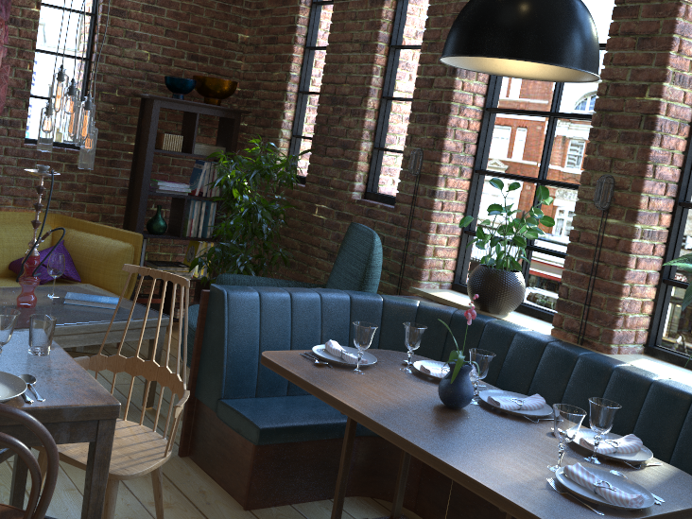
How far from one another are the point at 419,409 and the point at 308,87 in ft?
11.0

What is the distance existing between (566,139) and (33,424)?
3.22 meters

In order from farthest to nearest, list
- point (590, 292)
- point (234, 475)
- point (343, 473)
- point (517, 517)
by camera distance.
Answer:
point (590, 292)
point (234, 475)
point (343, 473)
point (517, 517)

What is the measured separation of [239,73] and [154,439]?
4.00 m

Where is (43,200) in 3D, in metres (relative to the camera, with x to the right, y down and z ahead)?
(-2.08, -0.40, 5.58)

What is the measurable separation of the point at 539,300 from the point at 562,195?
54cm

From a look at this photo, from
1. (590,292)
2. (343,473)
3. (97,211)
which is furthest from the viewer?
(97,211)

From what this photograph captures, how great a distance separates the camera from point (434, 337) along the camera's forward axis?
405 cm

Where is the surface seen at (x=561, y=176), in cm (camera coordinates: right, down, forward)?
(107, -42, 425)

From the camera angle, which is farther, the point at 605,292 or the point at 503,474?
the point at 605,292

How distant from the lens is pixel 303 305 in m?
3.88

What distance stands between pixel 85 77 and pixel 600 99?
11.7 ft

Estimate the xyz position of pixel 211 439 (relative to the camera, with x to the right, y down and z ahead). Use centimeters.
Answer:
(-60, 79, 368)

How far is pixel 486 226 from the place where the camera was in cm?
435

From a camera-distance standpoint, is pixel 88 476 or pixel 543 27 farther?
pixel 543 27

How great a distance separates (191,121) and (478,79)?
2.22 m

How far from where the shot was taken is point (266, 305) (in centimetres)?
376

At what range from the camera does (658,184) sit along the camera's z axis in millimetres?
3621

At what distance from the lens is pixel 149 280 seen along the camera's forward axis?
6180 millimetres

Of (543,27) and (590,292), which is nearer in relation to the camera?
(543,27)

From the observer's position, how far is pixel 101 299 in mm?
4330

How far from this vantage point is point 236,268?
16.5 feet

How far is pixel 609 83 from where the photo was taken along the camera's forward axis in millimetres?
3717
